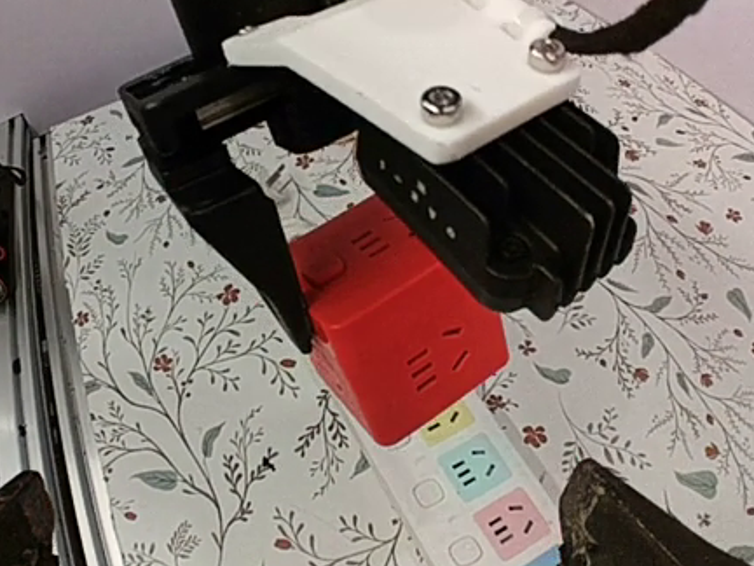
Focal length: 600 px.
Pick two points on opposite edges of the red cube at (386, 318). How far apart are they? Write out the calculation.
Physical size ≈ 7.8 cm
Endpoints: (313, 232), (456, 401)
Size in pixels = √((456 - 313)² + (401 - 232)²) = 221 px
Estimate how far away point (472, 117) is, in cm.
9.2
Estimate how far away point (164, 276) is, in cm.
49.3
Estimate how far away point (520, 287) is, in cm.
9.1
